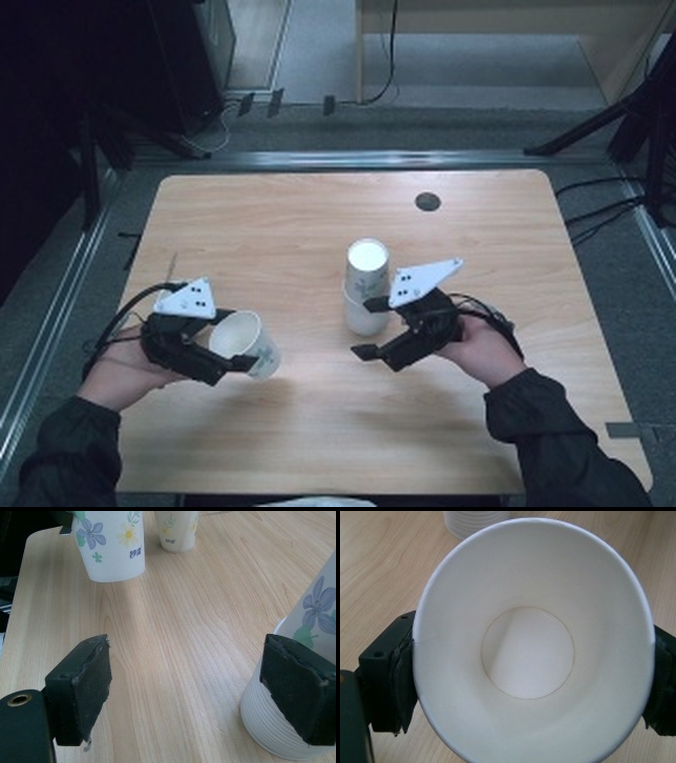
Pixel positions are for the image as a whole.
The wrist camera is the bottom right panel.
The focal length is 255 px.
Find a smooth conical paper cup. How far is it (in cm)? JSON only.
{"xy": [532, 652], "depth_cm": 12.5}
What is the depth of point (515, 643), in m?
0.127
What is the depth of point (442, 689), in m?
0.086
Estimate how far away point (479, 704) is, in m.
0.096
